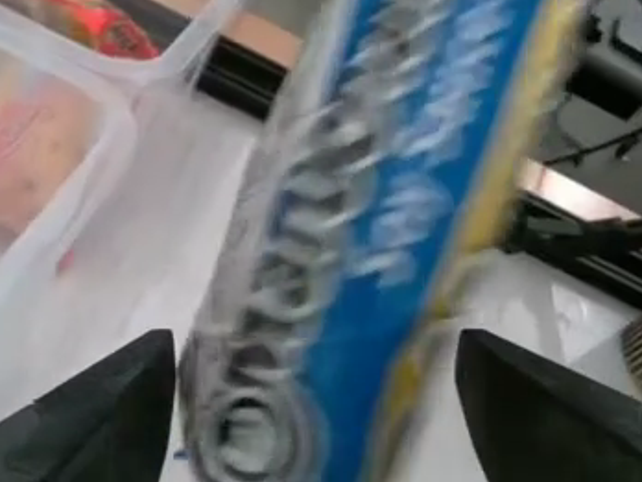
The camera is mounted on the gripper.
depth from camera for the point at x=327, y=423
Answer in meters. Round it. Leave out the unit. 0.08
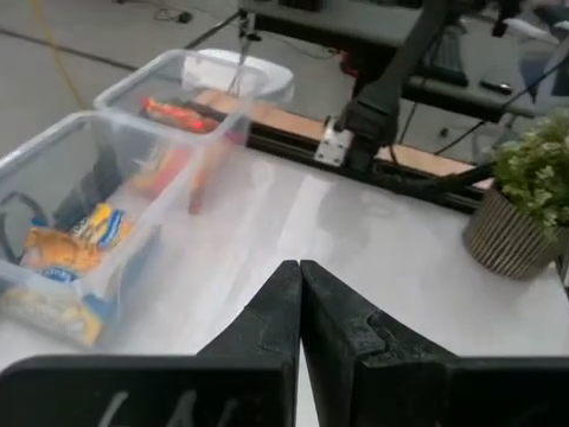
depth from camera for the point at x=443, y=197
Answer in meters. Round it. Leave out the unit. 0.71
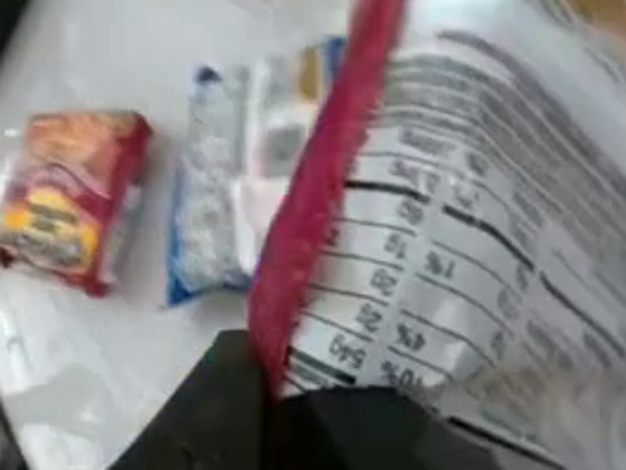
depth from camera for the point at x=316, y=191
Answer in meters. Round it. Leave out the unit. 0.10
